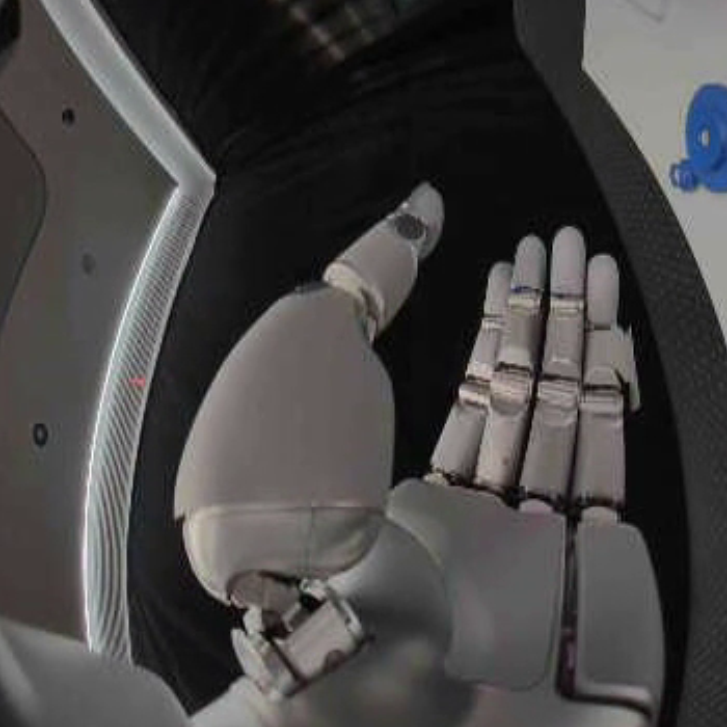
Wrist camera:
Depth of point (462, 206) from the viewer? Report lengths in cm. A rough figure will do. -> 69 cm
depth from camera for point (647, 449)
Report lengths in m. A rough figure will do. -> 0.31 m
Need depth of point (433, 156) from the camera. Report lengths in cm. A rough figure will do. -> 78 cm
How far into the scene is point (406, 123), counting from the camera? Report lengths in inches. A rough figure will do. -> 35 in
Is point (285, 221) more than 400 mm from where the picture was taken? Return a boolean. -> True
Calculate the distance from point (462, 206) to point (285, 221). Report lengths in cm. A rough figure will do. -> 68 cm
